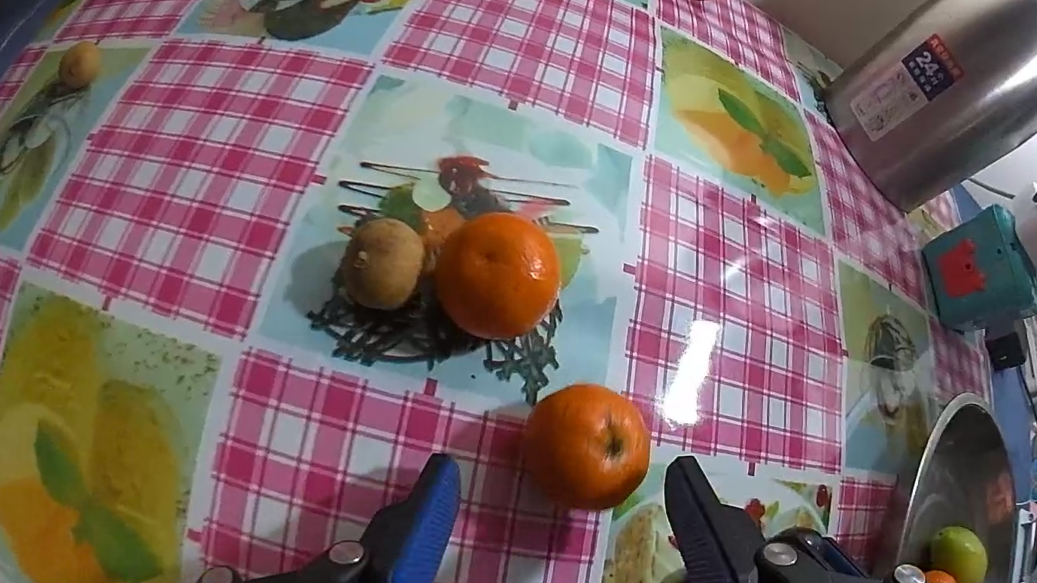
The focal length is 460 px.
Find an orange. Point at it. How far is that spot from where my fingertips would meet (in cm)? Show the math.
Where the fingertips would meet: at (557, 461), depth: about 13.1 cm
Orange: at (498, 265), depth: about 12.0 cm
Ahead = object depth - fingertip depth = 12.0 - 13.1 = -1.1 cm
Right of the fingertips: about -1.6 cm
Down from the fingertips: about -5.5 cm
Straight-line distance = sqrt(ahead^2 + right^2 + down^2) = sqrt((-1.1)^2 + (-1.6)^2 + (-5.5)^2) = 5.8 cm
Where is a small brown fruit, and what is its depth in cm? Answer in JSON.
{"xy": [385, 251], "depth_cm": 11.8}
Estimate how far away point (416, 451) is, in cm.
12.8
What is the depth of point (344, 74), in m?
0.150
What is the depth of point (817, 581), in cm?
6.4
